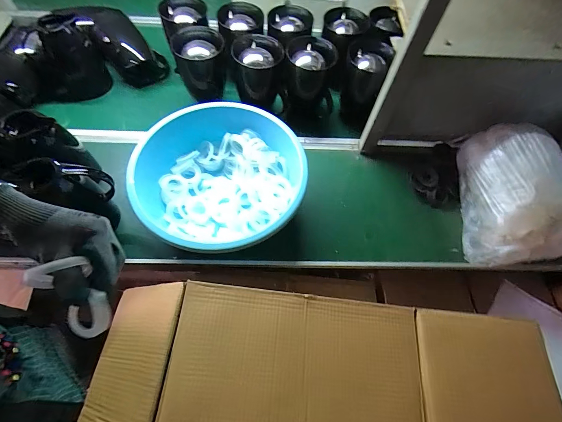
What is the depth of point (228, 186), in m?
0.611
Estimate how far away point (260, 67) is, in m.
0.742
